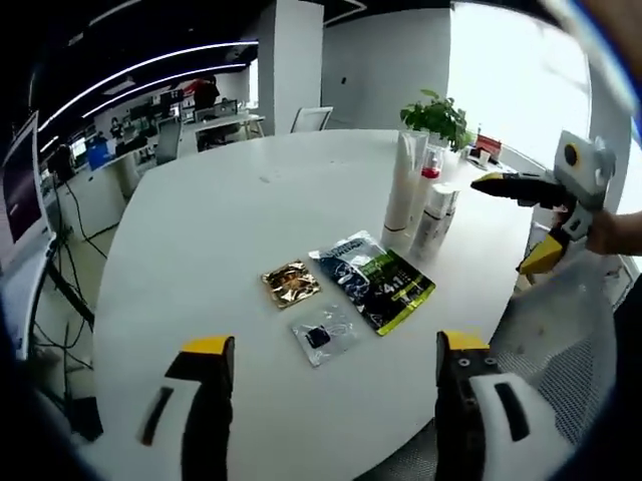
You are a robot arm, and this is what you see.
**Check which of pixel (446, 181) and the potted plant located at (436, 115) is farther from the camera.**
The potted plant located at (436, 115).

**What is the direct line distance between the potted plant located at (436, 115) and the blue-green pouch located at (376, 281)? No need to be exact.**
Approximately 37 inches.

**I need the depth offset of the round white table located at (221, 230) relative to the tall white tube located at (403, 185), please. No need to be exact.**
Approximately 3 inches.

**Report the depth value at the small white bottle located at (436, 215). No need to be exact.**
Approximately 11 inches.

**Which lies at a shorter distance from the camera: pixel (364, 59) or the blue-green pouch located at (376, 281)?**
The blue-green pouch located at (376, 281).

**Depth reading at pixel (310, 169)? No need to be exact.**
Approximately 24 inches.

